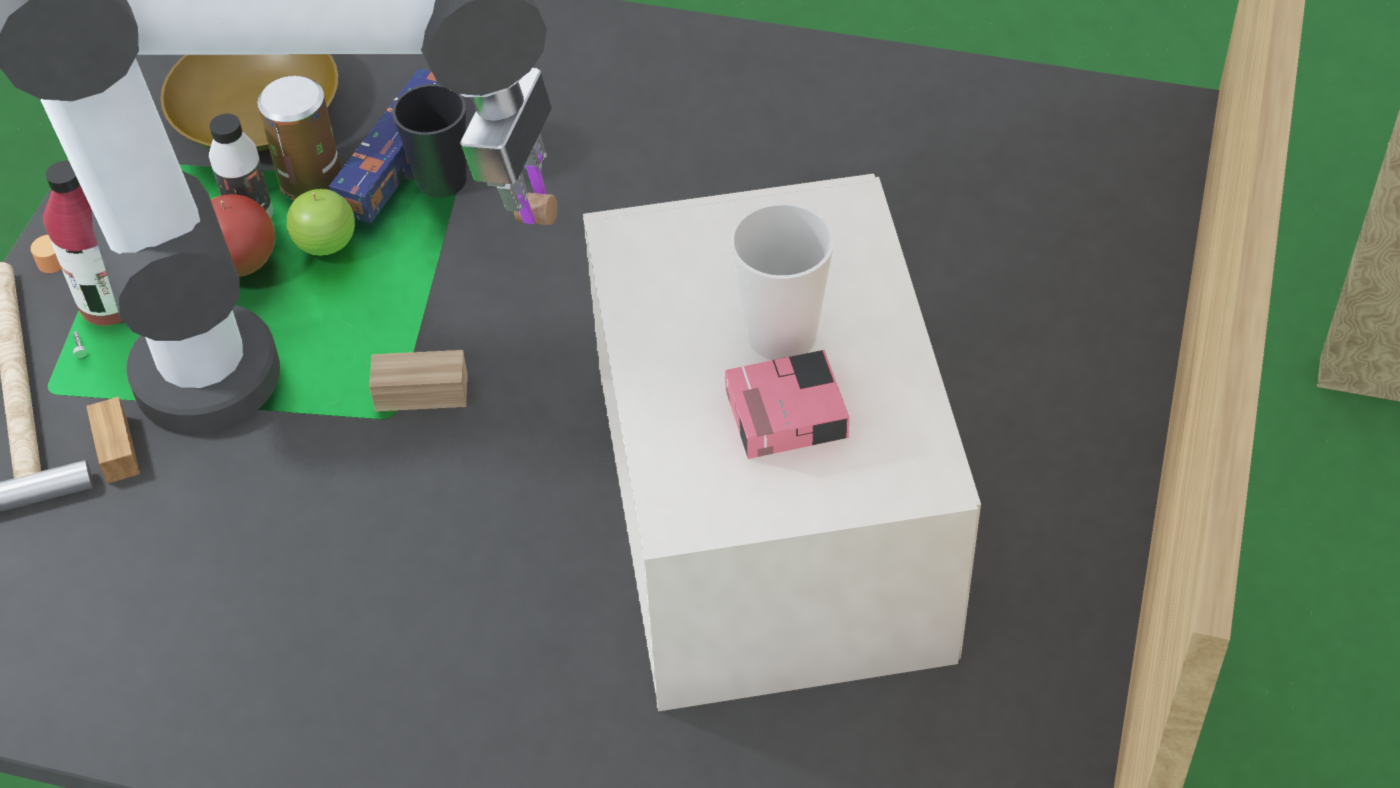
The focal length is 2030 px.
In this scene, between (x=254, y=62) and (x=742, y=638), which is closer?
(x=742, y=638)

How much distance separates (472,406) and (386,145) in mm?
336

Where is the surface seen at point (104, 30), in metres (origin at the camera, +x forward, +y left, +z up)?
(1.560, 0.457, 0.279)

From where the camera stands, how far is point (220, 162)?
2.02 meters

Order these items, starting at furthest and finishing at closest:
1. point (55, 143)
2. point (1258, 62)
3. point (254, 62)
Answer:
point (55, 143)
point (254, 62)
point (1258, 62)

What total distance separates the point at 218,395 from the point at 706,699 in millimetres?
556

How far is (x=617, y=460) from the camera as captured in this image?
73.80 inches

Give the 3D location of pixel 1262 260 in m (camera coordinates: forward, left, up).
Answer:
(1.279, -0.354, 0.084)

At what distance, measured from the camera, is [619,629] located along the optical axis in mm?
1769

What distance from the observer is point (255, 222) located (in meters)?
2.00

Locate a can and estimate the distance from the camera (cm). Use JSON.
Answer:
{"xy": [299, 135], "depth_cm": 203.1}

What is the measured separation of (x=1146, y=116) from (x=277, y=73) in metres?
0.94

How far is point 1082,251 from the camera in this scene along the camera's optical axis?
2.03m

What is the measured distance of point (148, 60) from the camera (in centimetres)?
225.8

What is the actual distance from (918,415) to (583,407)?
0.42 meters

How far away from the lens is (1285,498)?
9.374 feet

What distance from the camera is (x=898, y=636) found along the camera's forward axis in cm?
168.6

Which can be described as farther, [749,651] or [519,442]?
[519,442]
